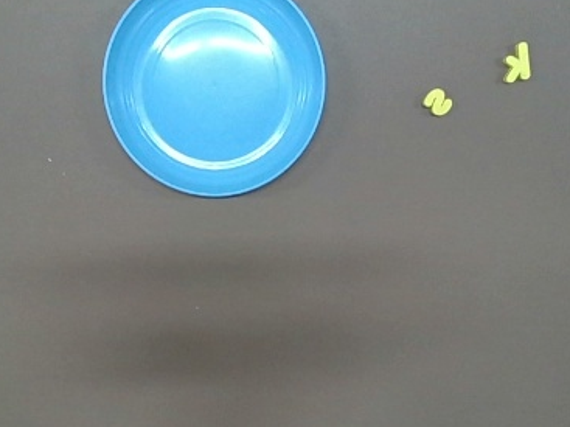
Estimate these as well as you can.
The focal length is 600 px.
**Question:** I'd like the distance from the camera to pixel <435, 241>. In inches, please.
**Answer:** 23.6 in

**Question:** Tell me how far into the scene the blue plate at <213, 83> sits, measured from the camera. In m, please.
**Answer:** 0.550 m

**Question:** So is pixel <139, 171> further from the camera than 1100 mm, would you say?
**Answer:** no

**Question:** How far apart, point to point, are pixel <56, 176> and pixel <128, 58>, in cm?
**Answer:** 13.1 cm

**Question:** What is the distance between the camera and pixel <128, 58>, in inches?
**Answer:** 21.0 in

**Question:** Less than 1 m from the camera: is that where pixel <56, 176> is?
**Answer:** yes

